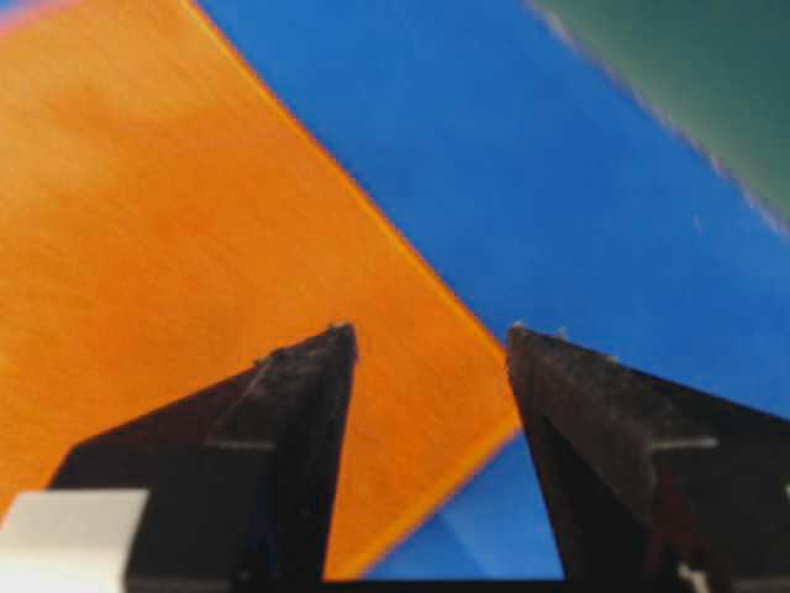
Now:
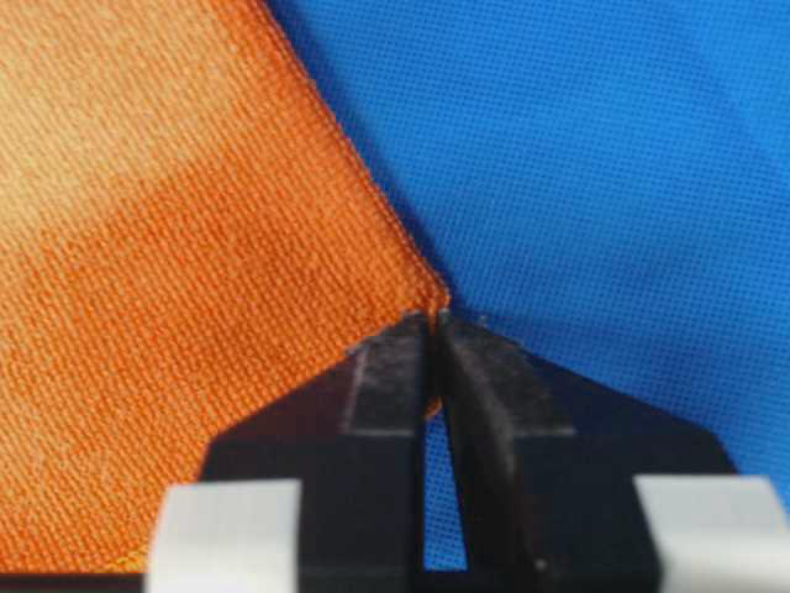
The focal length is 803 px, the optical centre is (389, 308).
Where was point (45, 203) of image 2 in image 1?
out of view
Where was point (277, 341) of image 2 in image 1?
out of view
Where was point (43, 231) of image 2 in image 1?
out of view
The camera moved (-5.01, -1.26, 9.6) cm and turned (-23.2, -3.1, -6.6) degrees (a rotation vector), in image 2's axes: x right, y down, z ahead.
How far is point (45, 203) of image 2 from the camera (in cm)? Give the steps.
In image 1: out of view, so can't triangulate
Estimated depth ≈ 17.4 cm
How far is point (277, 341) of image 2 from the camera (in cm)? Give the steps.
In image 1: out of view, so can't triangulate
Estimated depth ≈ 17.1 cm
